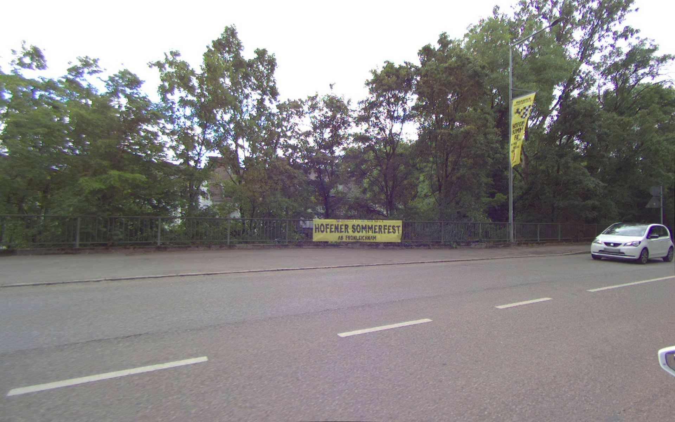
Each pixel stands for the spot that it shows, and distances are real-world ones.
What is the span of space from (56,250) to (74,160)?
4806 mm

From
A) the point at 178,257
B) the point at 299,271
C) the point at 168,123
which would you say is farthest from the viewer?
the point at 168,123

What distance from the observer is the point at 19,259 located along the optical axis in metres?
9.06

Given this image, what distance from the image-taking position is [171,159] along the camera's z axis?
14230 mm

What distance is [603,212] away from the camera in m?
26.9

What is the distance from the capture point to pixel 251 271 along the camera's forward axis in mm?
7885

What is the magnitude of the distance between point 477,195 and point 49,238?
71.8 feet

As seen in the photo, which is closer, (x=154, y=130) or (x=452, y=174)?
(x=154, y=130)

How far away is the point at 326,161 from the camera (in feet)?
62.3

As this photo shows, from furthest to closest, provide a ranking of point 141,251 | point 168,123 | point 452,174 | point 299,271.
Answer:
point 452,174
point 168,123
point 141,251
point 299,271

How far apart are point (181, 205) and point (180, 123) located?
5.07 meters

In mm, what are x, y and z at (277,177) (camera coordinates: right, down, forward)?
(-2782, -1557, 15298)

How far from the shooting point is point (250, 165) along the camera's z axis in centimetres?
1491

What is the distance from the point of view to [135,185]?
12.5 meters

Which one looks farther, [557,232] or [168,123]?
[557,232]

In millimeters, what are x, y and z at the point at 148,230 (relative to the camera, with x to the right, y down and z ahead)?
(-6905, 592, 12473)

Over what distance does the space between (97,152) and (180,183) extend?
293 cm

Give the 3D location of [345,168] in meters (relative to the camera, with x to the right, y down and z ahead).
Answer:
(0.29, -2.48, 20.09)

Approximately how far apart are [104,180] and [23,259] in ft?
11.1

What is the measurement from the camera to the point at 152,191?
1271 cm

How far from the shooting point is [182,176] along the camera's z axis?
13798 mm

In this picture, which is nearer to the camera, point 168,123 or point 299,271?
point 299,271

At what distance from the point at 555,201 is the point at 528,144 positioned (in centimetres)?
1353
